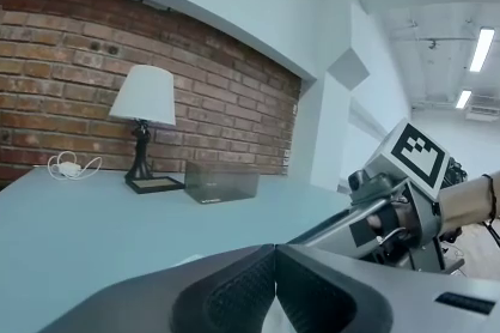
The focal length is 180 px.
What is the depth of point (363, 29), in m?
1.105
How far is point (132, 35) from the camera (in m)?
0.494
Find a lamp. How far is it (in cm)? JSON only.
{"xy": [144, 100], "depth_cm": 43.8}
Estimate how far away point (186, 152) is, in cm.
74.0
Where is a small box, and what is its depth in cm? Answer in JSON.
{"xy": [211, 183], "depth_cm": 46.1}
